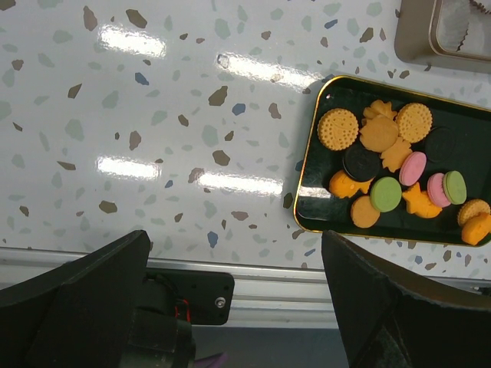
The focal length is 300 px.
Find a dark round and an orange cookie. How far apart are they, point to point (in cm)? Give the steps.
Dark round: at (360, 161), depth: about 34.3 cm
Orange cookie: at (338, 124), depth: about 34.0 cm
Gap across the image: about 4.9 cm
Depth gap = 34.3 - 34.0 = 0.3 cm
Total distance = sqrt(gap across the image^2 + depth gap^2) = sqrt(4.9^2 + 0.3^2) = 4.9 cm
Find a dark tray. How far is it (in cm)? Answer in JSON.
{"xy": [319, 211], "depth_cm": 37.8}
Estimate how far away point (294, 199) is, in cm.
34.6
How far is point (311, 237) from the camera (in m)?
0.39
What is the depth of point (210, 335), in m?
0.39
